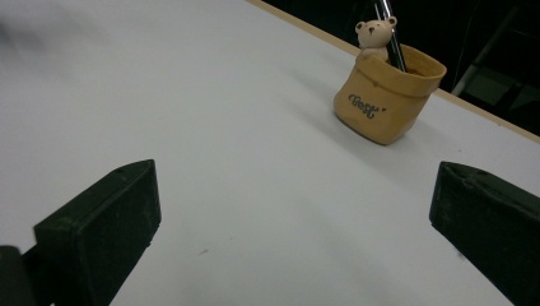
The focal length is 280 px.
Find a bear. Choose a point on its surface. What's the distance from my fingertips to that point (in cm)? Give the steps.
Where the fingertips would meet: at (291, 168), depth ≈ 11.2 cm
Bear: at (373, 31), depth ≈ 23.5 cm
Forward = object depth - fingertip depth = 23.5 - 11.2 = 12.3 cm
Right of the fingertips ≈ 8.0 cm
Down from the fingertips ≈ -11.0 cm
Straight-line distance = sqrt(forward^2 + right^2 + down^2) = sqrt(12.3^2 + 8.0^2 + (-11.0)^2) = 18.3 cm
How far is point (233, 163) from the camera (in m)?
0.226
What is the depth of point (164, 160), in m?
0.217
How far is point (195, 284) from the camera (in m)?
0.152
